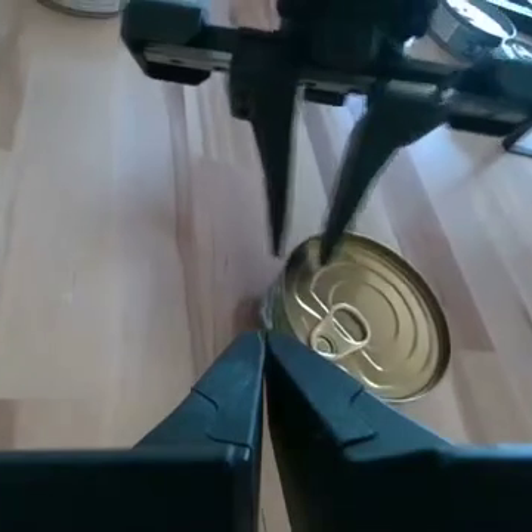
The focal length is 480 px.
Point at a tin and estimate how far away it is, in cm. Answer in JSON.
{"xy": [370, 319], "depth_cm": 22.0}
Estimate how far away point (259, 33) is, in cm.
19.7
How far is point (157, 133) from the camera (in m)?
0.28
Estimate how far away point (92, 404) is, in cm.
18.5
